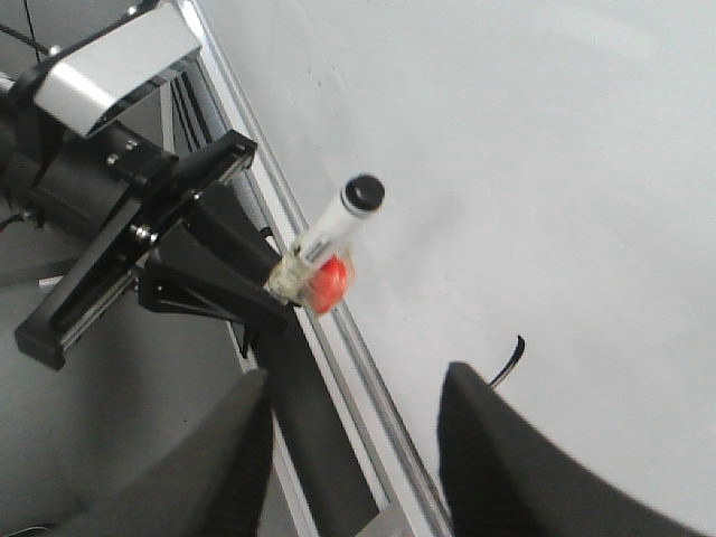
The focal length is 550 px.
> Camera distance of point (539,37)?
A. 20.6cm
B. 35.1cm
A
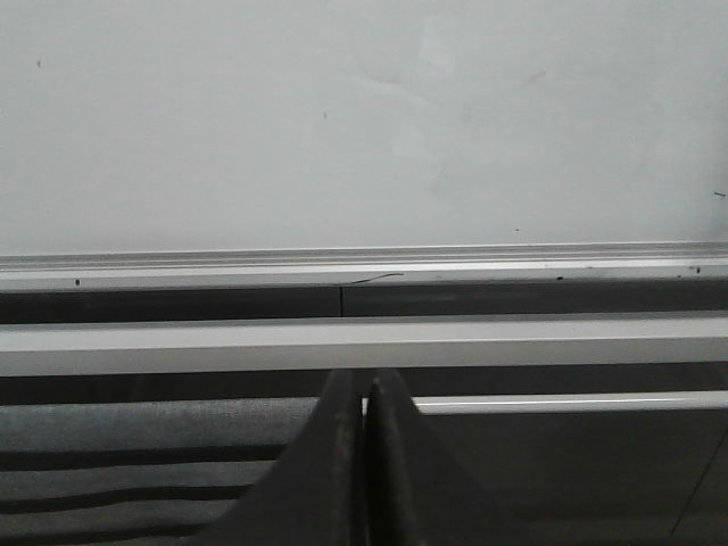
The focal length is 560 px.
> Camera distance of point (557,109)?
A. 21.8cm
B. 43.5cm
A
